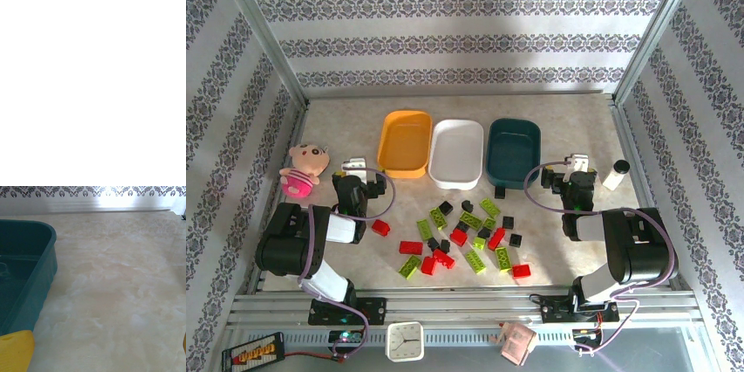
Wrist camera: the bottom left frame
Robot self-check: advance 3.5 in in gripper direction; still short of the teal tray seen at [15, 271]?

yep

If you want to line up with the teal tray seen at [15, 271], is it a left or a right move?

I'm going with left.

